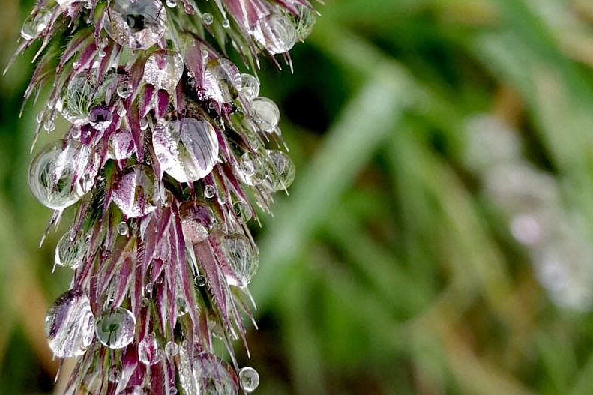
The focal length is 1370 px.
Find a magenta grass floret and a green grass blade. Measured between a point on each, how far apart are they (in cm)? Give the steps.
Magenta grass floret: pixel (150, 15), depth ≈ 7.6 cm
Green grass blade: pixel (327, 178), depth ≈ 15.7 cm
Gap in the image plane ≈ 2.3 cm
Depth gap = 15.7 - 7.6 = 8.1 cm
Total distance = √(gap in the image plane² + depth gap²) = √(2.3² + 8.1²) = 8.4 cm
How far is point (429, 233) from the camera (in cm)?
18.2
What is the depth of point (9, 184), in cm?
17.4
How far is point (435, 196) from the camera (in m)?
0.18
